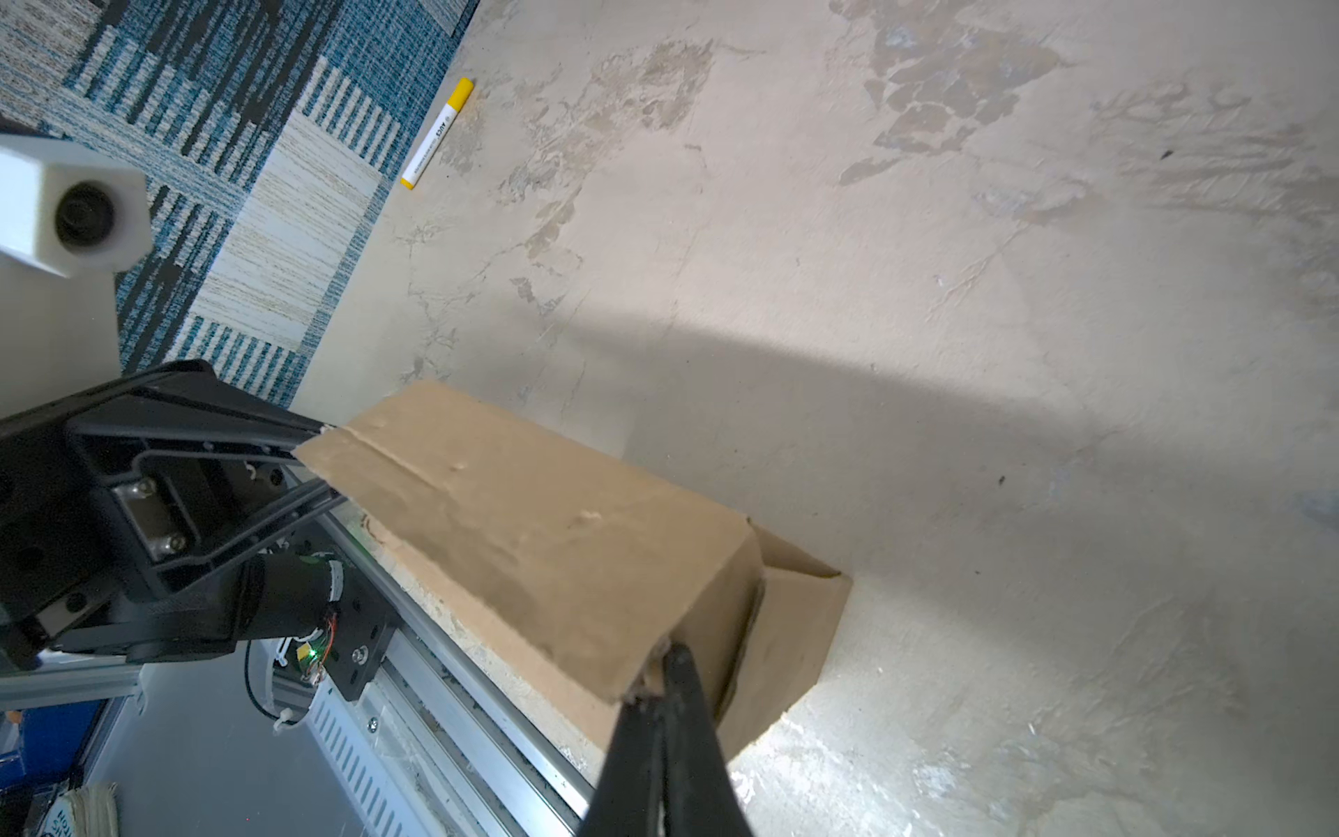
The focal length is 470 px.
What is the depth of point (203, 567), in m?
0.169
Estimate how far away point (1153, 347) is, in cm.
19.9
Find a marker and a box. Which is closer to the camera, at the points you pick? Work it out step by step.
Marker: pixel (453, 106), depth ≈ 55.4 cm
Box: pixel (579, 559), depth ≈ 10.0 cm
Comparison: 10.0 < 55.4
Closer: box
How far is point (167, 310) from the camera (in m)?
0.523
